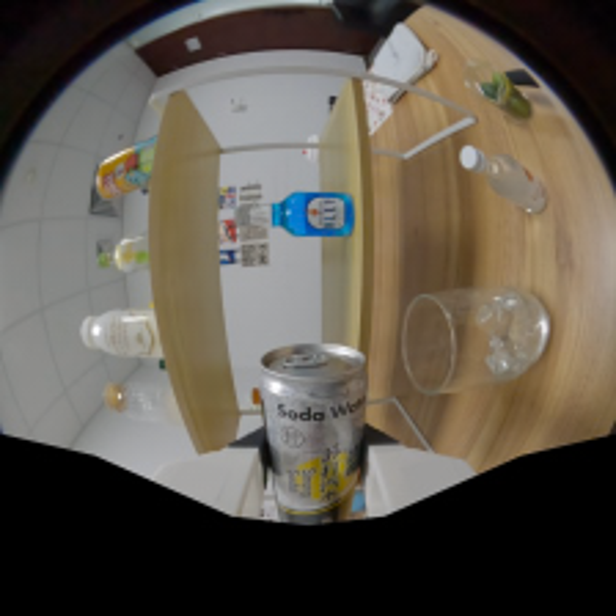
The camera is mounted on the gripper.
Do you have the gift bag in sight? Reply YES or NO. NO
